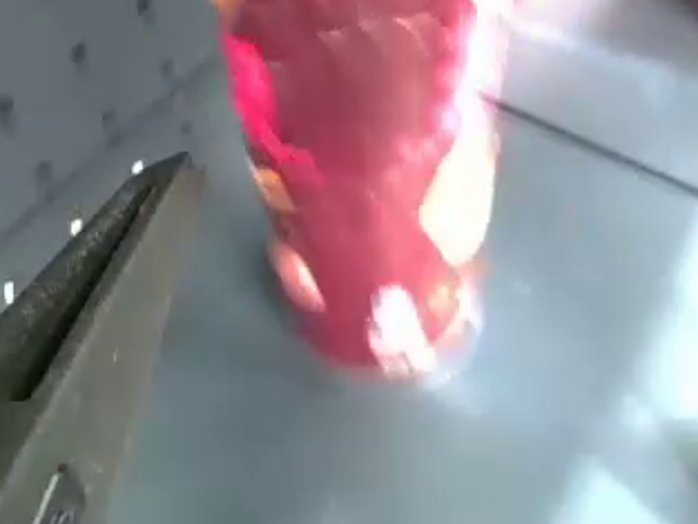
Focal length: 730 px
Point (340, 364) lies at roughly 23.7 cm from the camera.
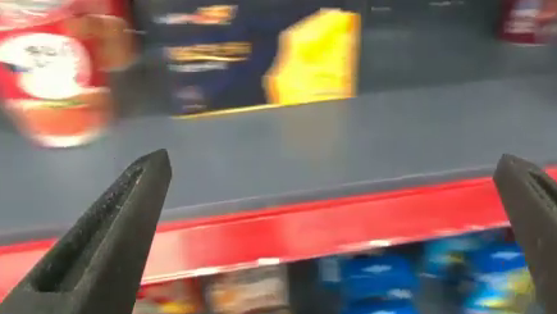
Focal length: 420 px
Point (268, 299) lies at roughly 61.2 cm from the camera.
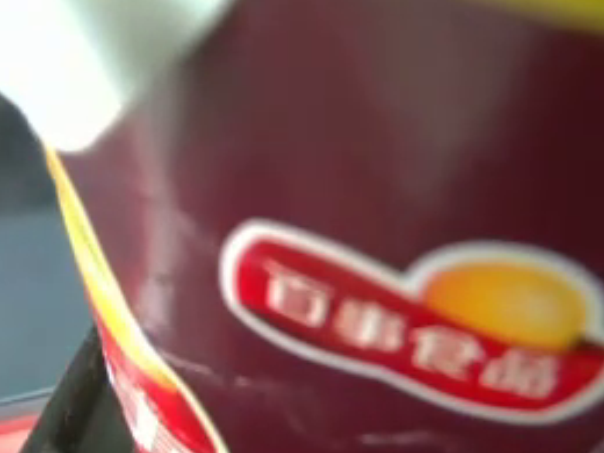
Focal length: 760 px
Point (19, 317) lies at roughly 36.9 cm from the camera.
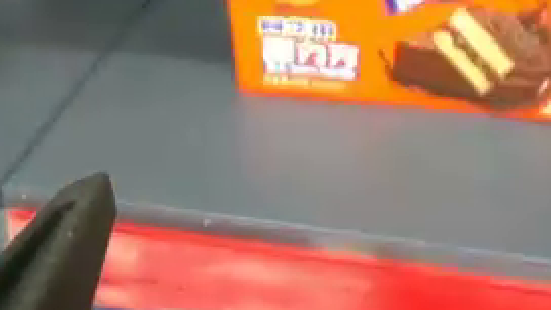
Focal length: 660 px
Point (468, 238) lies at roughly 27.5 cm from the camera.
